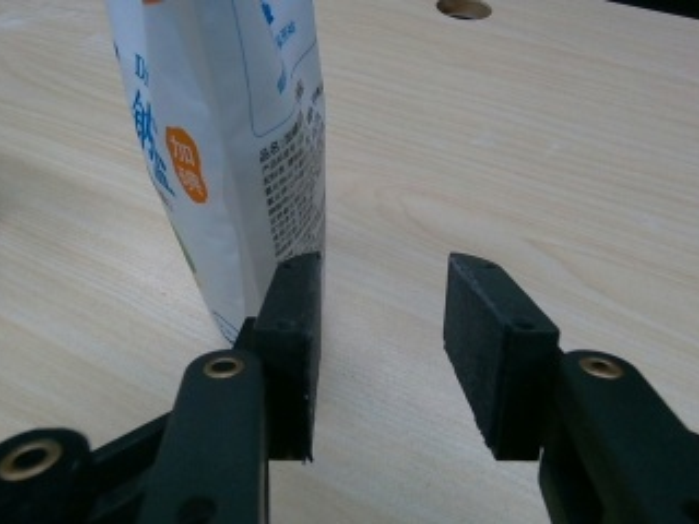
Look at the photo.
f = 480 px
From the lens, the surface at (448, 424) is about 183 mm away.
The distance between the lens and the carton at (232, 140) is 92 mm.
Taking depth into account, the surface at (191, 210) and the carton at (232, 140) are 25 mm apart.
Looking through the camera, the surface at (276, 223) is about 117 mm away.
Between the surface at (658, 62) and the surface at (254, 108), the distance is 400 mm.
